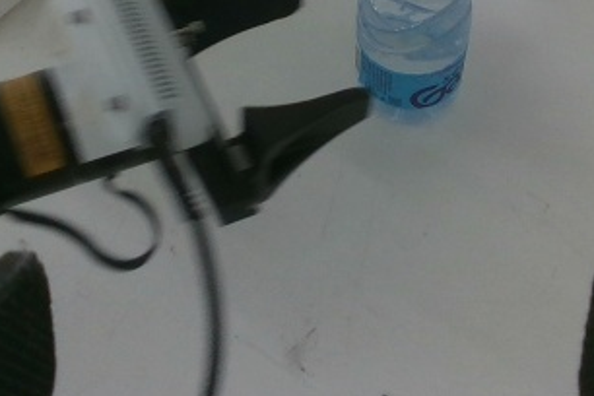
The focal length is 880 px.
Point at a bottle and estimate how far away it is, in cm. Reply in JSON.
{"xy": [414, 8], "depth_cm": 47.4}
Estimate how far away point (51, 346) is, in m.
0.119
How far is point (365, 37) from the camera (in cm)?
50.8
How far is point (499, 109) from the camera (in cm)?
55.5
